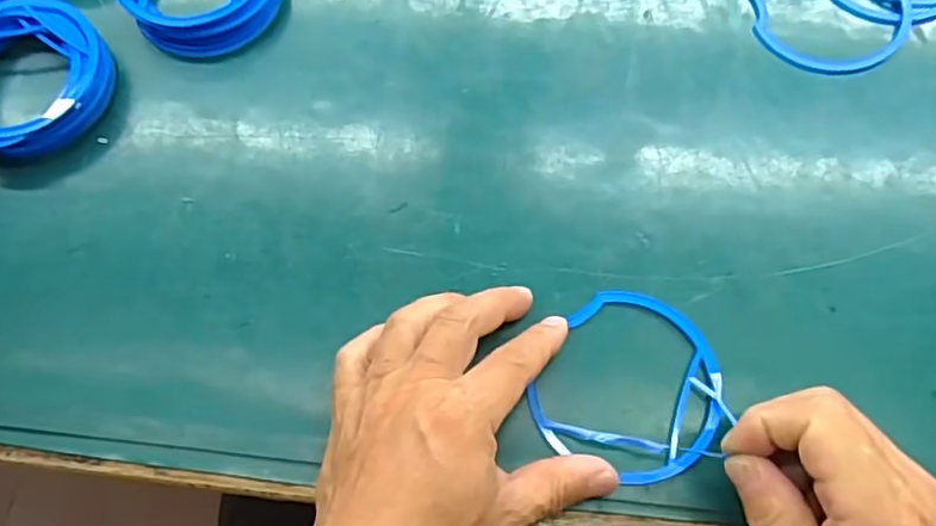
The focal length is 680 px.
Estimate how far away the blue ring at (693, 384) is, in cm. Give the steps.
Endpoints: (567, 326), (735, 418)
Physical span: about 9.3 cm
Span in pixels = sqrt((735 - 567)^2 + (418 - 326)^2) = 192 px
Distance = focal length * physical span / span in pixels = 680 * 9.3 / 192 = 32.9 cm
